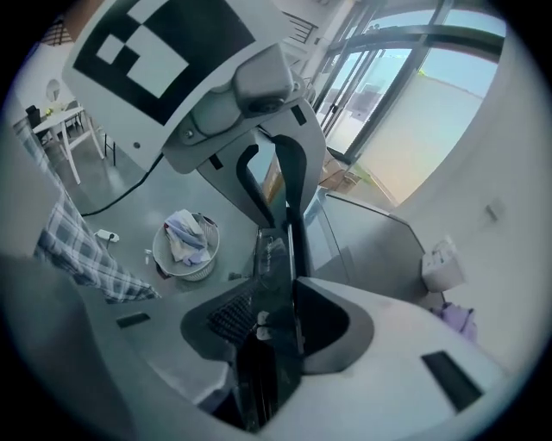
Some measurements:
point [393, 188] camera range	37.6 inches
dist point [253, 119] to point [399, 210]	37.7 inches
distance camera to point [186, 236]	27.8 inches
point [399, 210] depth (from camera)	25.1 inches
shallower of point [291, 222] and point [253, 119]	point [253, 119]
